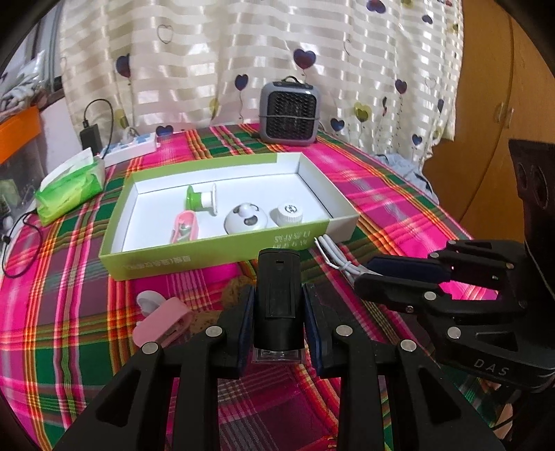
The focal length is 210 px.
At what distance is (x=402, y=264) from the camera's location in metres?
0.121

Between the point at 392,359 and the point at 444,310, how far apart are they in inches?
1.56

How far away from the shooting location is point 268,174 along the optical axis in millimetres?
297

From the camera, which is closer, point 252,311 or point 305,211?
point 252,311

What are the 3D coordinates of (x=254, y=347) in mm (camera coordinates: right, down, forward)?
(-12, 58, 98)

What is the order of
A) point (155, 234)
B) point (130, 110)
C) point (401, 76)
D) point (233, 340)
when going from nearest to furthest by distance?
point (233, 340)
point (155, 234)
point (130, 110)
point (401, 76)

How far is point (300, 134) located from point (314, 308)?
374 mm

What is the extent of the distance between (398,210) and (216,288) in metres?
0.264

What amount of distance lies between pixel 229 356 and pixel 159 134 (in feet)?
1.780

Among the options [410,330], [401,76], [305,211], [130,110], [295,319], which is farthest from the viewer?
[401,76]

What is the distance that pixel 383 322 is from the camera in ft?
0.498

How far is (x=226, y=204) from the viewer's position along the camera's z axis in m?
0.243

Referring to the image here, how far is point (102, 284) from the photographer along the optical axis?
14.6cm

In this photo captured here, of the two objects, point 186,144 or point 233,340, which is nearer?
point 233,340

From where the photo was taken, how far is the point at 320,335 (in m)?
0.076

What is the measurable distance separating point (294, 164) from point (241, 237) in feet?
0.585

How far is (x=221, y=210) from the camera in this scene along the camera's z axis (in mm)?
234

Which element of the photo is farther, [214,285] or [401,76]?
[401,76]

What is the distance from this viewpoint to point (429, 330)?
75 mm

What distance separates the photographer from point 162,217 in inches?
8.50

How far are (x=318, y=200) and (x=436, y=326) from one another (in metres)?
0.215

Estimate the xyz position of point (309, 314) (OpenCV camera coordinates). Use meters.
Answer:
(0.014, 0.035, 0.090)

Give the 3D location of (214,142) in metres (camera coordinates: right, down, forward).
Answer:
(-0.132, -0.195, 0.401)
